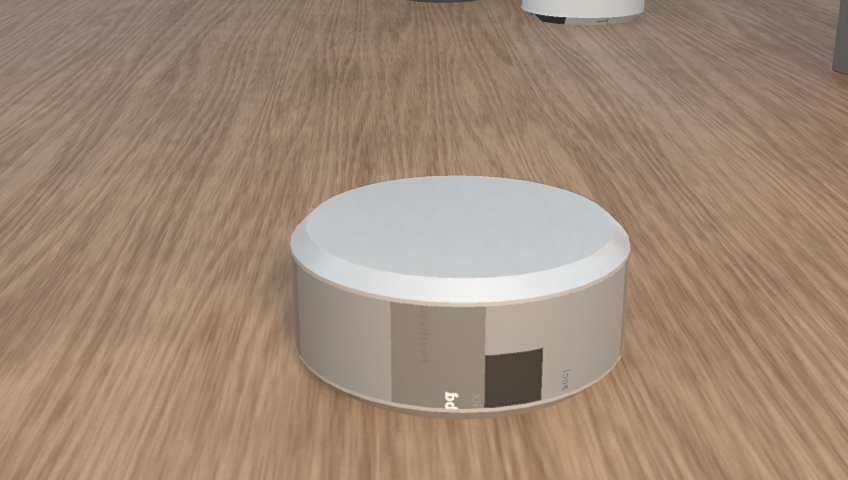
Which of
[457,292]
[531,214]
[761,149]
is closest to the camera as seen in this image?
[457,292]

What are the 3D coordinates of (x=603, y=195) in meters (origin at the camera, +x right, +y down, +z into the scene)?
(0.066, -0.016, 0.412)

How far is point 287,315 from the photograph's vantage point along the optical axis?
31.1 centimetres

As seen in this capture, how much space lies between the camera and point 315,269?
0.259 metres

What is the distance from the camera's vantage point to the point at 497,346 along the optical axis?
0.246m

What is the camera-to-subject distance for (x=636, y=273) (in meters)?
0.340

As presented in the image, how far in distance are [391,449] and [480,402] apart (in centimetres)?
2.3

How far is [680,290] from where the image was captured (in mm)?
327

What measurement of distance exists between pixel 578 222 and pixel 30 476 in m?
0.140

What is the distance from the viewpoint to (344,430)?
0.826 ft

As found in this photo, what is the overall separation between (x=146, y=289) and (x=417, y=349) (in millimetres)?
115

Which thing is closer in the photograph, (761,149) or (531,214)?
(531,214)

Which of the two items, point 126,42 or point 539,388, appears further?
point 126,42

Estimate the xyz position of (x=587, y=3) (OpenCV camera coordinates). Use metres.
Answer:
(0.110, -0.160, 0.752)

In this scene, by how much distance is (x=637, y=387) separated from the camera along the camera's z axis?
0.271m

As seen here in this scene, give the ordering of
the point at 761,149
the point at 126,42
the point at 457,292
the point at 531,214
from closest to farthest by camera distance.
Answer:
the point at 457,292 < the point at 531,214 < the point at 761,149 < the point at 126,42

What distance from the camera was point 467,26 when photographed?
761 millimetres

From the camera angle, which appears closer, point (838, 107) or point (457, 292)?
point (457, 292)

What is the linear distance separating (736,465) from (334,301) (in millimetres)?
95

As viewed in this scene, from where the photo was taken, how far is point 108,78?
0.607 meters

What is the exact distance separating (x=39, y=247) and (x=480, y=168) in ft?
0.563

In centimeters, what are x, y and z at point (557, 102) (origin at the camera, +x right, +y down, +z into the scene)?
(6.6, -6.8, 55.0)

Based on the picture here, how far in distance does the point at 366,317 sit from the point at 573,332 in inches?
1.85
